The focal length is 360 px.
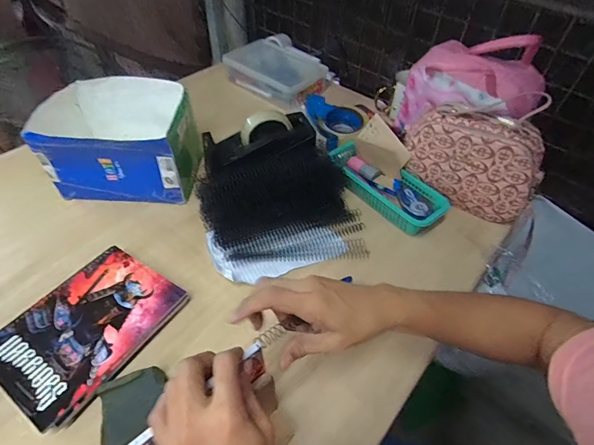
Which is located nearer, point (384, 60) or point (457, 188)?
point (457, 188)

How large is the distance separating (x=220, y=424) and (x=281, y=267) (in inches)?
13.13

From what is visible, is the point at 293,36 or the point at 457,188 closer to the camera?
the point at 457,188

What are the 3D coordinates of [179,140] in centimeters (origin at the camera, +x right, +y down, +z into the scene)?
(-19.7, -13.7, 60.2)

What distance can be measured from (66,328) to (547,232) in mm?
915

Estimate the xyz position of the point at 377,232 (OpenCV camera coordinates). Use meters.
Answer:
(0.136, 0.016, 0.611)

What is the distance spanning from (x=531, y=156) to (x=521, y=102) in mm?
115

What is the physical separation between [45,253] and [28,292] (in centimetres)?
7.0

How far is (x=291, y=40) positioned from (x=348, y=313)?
96.7cm

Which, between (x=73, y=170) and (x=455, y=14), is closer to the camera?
(x=73, y=170)

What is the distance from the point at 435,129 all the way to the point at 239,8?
0.756 meters

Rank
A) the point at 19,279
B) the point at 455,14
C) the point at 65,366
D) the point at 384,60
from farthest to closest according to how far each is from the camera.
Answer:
the point at 384,60
the point at 455,14
the point at 19,279
the point at 65,366

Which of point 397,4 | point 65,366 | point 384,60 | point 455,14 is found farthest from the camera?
point 384,60

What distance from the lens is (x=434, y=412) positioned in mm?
1118

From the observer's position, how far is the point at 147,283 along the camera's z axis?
50.6 cm

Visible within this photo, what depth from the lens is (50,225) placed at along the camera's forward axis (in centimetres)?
61.4

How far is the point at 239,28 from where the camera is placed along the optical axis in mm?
1070

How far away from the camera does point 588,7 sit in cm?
66.9

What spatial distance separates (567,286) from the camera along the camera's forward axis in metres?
0.798

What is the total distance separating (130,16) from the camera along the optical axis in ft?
3.907

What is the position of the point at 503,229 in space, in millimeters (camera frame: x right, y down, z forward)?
(365, 13, 638)

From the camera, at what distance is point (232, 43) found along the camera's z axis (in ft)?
3.646

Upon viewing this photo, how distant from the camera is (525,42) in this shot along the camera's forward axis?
57.9 centimetres
